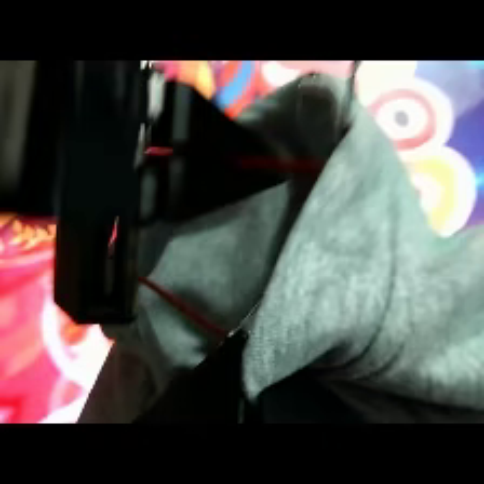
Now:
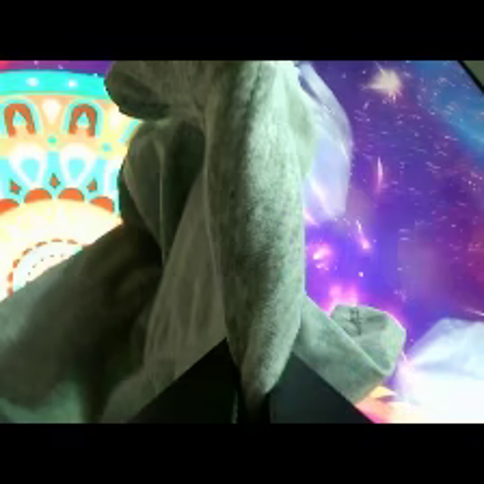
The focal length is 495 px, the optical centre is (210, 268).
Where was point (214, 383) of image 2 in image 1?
on the gripper
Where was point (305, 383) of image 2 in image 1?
on the gripper
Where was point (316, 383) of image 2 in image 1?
on the gripper
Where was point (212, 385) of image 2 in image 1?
on the gripper
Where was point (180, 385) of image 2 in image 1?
on the gripper
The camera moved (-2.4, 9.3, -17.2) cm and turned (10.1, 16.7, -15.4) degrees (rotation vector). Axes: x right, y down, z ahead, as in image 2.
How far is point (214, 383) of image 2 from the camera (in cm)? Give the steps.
In image 1: it moves with the camera, so can't triangulate
Estimated depth: about 12.3 cm
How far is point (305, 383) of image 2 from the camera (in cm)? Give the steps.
In image 1: it moves with the camera, so can't triangulate
Estimated depth: about 12.2 cm
